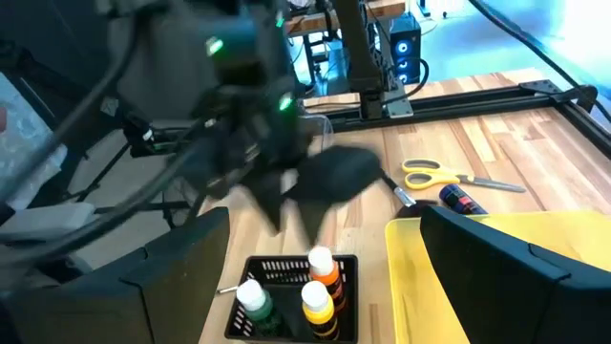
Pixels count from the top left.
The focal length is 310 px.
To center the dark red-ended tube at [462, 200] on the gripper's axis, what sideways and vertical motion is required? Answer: right 22.6 centimeters and down 14.9 centimeters
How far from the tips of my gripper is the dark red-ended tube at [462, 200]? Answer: 42.2 centimeters
